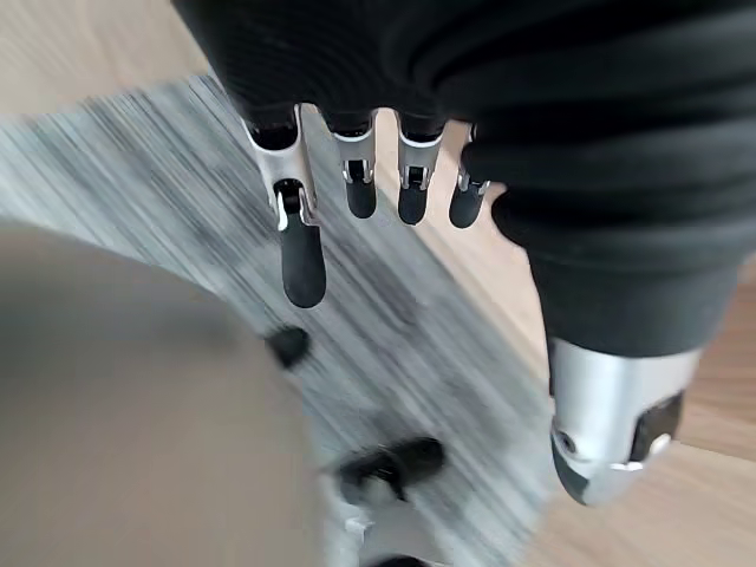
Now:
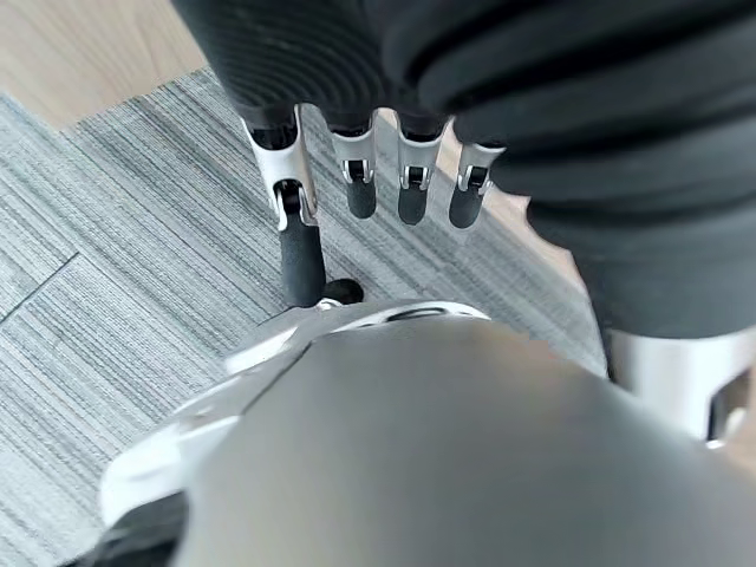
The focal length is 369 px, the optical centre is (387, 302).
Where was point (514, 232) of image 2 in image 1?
[477, 300]
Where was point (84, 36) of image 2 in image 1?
[31, 37]
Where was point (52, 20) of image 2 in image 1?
out of view
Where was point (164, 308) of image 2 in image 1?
hidden
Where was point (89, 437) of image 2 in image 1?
out of view
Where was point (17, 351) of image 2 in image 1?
out of view
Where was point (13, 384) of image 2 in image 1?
out of view
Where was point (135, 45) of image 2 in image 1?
[92, 52]
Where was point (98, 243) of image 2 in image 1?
hidden
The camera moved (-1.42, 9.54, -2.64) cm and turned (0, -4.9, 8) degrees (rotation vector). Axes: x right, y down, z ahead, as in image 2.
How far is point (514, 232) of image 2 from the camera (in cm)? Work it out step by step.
Same point in image 1: (477, 300)
Lens distortion: small
With the camera's turn undone = (477, 300) rotated by (0, 4.9, -8) degrees = (510, 285)
Shift in y = 285 - 232 = 53 px
Pixels from centre = 285 - 302 = -17 px
Depth = (focal length * move down - pixels from centre * move ahead) / shift = (369 * 9.54 - (-17) * (-2.64)) / 53 = (3520.26 - 44.88) / 53 = 3475.38 / 53 = 65.6 cm
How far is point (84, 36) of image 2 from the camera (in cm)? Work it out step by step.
Same point in image 1: (31, 37)
Lens distortion: small
With the camera's turn undone = (31, 37) rotated by (0, 4.9, -8) degrees = (58, 103)
Shift in y = 103 - 36 = 67 px
Pixels from centre = 103 - 302 = -199 px
Depth = (focal length * move down - pixels from centre * move ahead) / shift = (369 * 9.54 - (-199) * (-2.64)) / 67 = (3520.26 - 525.36) / 67 = 2994.9 / 67 = 44.7 cm
